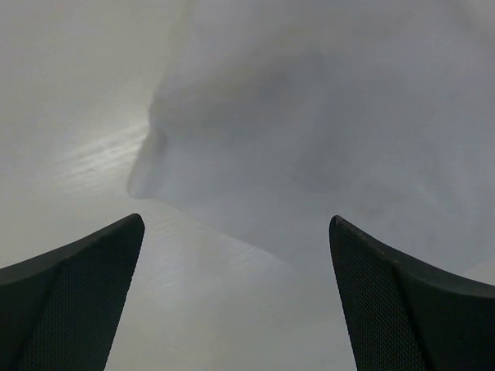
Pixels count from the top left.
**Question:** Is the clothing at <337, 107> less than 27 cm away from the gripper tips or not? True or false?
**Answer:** true

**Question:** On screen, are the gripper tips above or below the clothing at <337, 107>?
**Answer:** below

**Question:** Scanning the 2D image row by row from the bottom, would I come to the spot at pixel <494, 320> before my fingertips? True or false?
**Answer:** true

